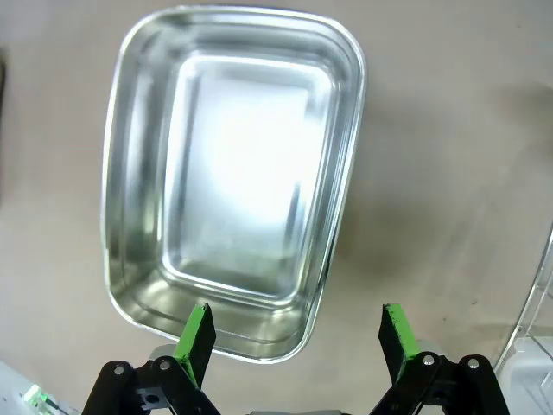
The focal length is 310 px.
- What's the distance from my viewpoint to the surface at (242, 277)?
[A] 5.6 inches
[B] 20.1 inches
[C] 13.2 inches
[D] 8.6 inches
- [D]
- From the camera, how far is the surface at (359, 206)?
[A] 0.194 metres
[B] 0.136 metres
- [A]
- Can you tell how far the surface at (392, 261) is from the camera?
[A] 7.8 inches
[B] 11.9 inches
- [A]
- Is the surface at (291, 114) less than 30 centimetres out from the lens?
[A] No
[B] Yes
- [B]
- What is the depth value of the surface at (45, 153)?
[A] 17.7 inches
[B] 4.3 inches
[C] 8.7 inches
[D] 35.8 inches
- [C]
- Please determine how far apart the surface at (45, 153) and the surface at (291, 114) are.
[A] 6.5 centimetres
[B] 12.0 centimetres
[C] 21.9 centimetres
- [C]
